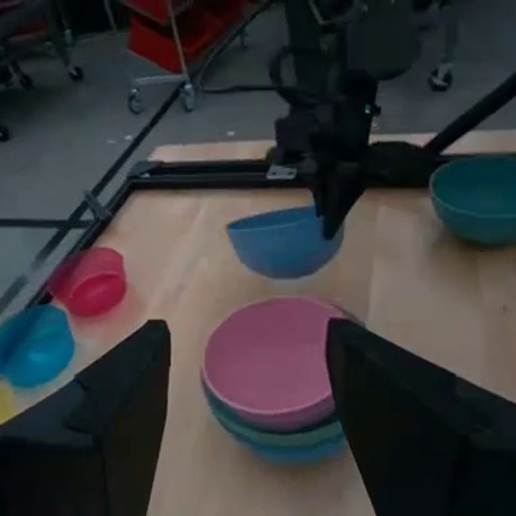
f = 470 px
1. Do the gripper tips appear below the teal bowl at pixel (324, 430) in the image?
No.
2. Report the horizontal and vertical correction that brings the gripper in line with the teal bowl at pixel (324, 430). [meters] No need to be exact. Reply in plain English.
0.09m to the right and 0.22m down should do it.
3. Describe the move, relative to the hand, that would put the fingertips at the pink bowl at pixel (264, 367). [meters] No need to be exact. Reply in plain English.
Roughly 0.04m to the right, 0.19m down and 0.29m forward.
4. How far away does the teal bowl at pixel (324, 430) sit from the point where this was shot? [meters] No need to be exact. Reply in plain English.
0.40m from the camera.
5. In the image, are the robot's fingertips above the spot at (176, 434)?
Yes.
